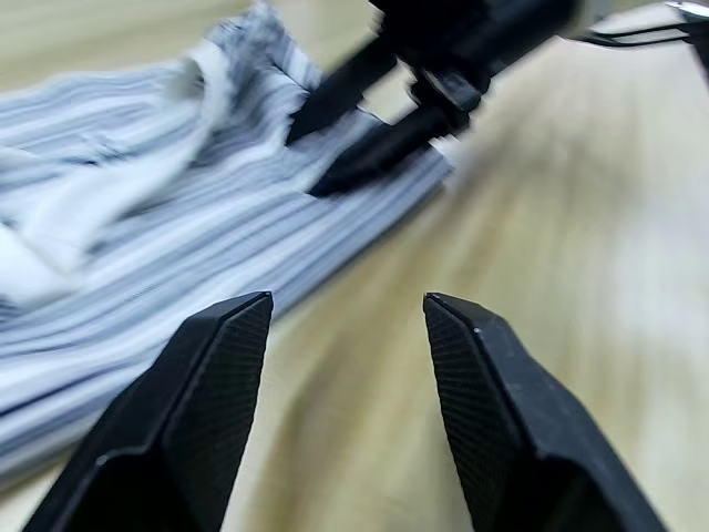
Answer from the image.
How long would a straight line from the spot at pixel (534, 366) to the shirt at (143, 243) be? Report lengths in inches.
6.2 inches
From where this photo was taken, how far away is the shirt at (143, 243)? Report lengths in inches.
5.8 inches
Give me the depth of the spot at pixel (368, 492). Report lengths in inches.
4.3 inches
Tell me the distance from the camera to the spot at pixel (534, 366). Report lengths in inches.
2.4 inches
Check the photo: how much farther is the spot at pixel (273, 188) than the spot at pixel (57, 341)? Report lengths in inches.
2.7 inches
